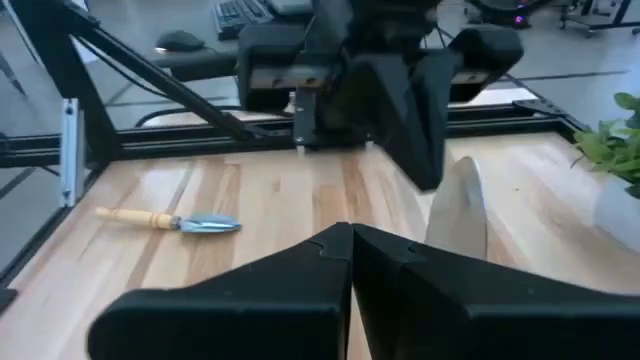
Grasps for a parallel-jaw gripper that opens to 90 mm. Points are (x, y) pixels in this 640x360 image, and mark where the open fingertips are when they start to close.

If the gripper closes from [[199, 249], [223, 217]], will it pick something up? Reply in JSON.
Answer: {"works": false, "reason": "slips"}

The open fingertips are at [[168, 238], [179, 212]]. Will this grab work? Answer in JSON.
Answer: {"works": true}

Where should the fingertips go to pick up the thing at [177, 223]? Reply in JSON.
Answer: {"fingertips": [[149, 239], [171, 210]]}

